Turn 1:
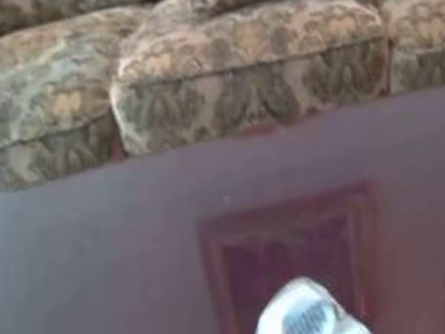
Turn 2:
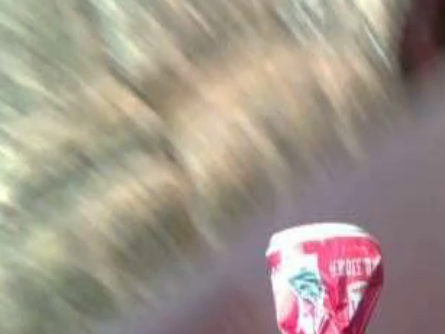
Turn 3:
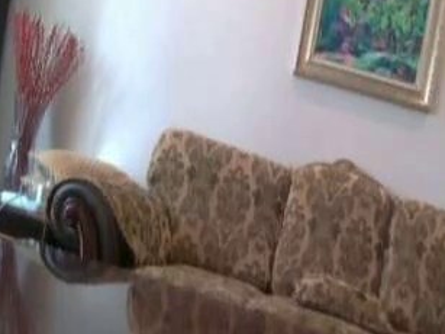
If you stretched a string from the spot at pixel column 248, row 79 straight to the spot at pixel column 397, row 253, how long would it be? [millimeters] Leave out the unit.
1174
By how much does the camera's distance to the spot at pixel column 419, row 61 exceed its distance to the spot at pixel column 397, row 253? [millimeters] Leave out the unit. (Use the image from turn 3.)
356
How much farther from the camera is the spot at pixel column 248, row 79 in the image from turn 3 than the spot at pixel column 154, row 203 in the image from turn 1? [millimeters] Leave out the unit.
2306
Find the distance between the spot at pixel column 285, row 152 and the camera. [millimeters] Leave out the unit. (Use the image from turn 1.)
565
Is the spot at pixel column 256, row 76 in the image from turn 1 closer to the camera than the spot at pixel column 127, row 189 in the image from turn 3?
Yep
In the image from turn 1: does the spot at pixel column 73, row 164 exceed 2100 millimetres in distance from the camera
Nope
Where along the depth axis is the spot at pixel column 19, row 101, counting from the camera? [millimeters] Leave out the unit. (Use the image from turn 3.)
2905
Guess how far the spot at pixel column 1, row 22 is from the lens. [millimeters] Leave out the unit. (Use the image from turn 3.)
3179
